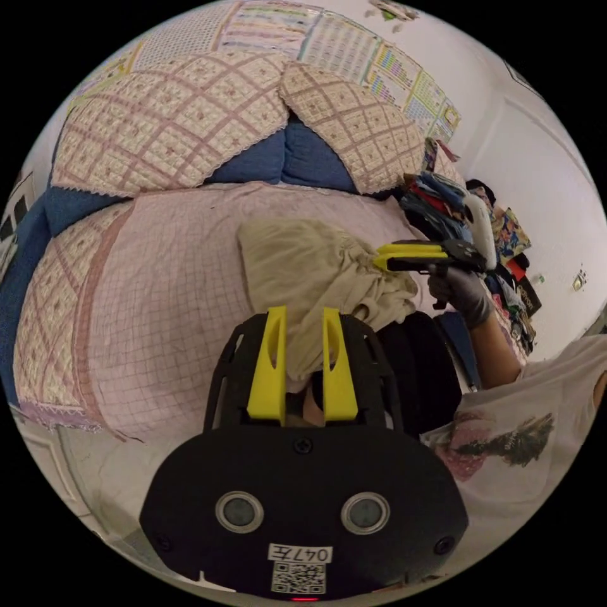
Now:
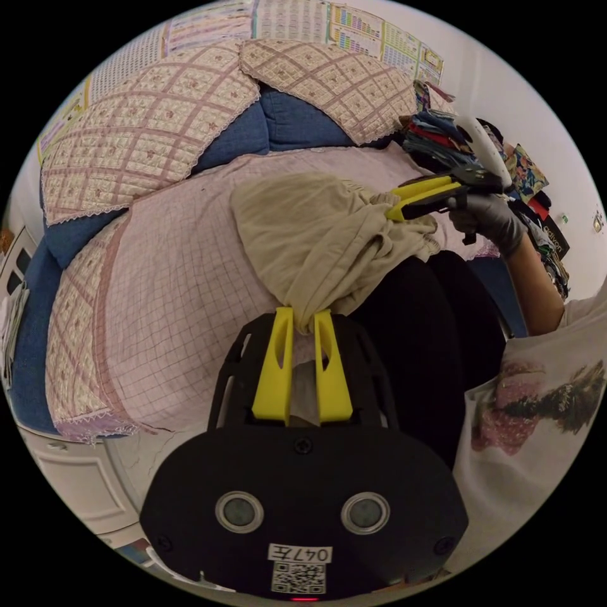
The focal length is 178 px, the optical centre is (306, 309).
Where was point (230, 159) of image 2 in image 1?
[243, 180]
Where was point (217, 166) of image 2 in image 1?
[229, 183]
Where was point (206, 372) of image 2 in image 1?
[196, 395]
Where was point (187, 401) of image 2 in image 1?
[171, 419]
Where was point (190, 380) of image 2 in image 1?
[178, 400]
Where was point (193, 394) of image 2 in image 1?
[179, 413]
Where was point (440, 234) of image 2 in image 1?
[417, 297]
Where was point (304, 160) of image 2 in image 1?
[310, 200]
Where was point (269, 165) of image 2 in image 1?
[278, 198]
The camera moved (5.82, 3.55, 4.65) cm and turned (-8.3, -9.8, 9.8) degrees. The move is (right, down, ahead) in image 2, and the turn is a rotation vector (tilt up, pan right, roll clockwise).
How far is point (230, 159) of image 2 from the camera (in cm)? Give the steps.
Same point in image 1: (243, 180)
Lens distortion: too large to triangulate
Estimated depth ~ 63.9 cm
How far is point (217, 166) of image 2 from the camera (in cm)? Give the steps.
Same point in image 1: (229, 183)
Lens distortion: too large to triangulate
Estimated depth ~ 63.5 cm
